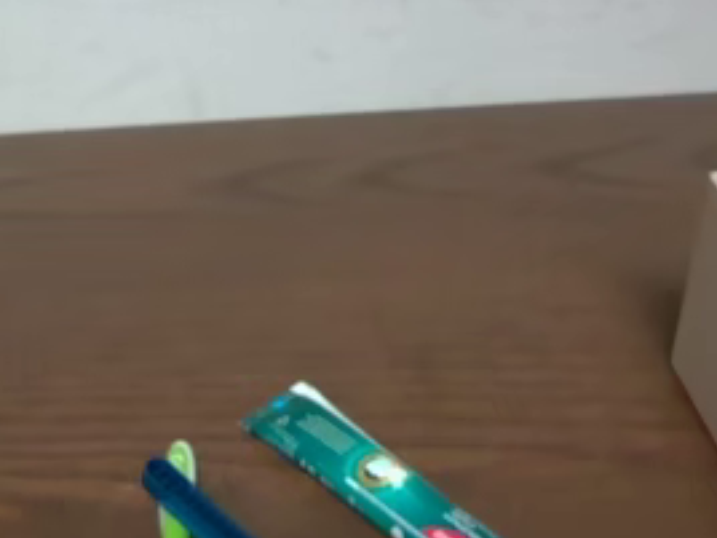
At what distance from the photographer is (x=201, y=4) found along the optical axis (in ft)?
1.846

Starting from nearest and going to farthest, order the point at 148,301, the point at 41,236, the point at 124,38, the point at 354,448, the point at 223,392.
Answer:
the point at 354,448
the point at 223,392
the point at 148,301
the point at 41,236
the point at 124,38

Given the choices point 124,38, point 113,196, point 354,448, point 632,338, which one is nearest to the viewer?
point 354,448

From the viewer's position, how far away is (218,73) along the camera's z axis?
591 millimetres

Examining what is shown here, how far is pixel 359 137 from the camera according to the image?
0.579m

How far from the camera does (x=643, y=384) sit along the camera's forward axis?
0.369 meters

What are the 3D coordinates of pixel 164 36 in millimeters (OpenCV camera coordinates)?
(-130, -155, 573)

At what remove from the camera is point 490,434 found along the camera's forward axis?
346 millimetres

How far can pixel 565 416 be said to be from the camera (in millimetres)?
354

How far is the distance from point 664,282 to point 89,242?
11.95 inches

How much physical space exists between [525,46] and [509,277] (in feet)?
0.743

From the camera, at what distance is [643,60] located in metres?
0.612

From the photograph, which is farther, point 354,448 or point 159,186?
point 159,186

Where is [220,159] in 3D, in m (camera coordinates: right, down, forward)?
(-0.090, -0.071, 0.561)

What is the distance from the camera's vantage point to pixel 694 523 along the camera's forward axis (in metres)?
0.307

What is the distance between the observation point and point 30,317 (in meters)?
0.419

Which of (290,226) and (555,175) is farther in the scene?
(555,175)

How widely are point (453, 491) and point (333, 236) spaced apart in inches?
7.49

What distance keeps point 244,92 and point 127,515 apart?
35.6 cm

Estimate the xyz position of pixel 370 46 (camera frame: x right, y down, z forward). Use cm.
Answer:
(0.8, -15.1, 58.9)

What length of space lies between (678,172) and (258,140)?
0.876ft

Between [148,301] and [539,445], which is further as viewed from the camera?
[148,301]

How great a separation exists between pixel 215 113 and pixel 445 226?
8.33 inches
